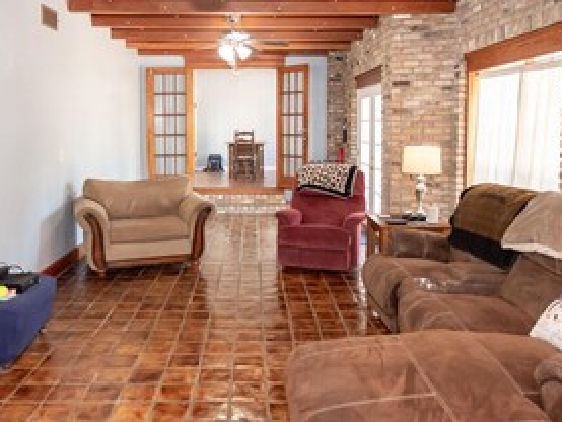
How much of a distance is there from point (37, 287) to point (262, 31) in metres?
4.49

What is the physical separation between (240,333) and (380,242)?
1.40 metres

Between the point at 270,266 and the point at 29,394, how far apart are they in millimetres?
2864

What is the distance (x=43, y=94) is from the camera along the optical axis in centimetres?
496

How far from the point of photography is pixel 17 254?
176 inches

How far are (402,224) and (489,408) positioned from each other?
8.55ft

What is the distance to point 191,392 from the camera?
3.07 meters

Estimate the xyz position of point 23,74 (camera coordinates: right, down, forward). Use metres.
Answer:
(-2.12, -1.13, 4.48)

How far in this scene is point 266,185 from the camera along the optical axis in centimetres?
1012

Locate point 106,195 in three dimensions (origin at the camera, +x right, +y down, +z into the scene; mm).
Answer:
(-1684, -160, 5398)

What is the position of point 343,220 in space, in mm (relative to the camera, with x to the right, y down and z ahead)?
(564, 63, 5409)

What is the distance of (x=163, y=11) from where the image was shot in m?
5.48

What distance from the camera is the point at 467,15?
540cm

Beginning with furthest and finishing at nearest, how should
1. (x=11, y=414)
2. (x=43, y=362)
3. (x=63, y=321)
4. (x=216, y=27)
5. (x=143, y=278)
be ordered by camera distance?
(x=216, y=27) > (x=143, y=278) > (x=63, y=321) > (x=43, y=362) > (x=11, y=414)

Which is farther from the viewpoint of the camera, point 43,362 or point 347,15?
point 347,15

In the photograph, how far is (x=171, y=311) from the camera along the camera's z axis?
14.2 ft

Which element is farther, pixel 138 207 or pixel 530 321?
pixel 138 207

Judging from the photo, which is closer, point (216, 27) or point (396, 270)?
point (396, 270)

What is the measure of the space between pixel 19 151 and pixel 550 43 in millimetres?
4049

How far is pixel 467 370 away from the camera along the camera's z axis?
91.0 inches

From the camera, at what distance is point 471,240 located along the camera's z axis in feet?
13.0

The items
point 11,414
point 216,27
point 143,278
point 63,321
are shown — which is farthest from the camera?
point 216,27

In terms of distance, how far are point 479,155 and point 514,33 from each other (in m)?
1.27
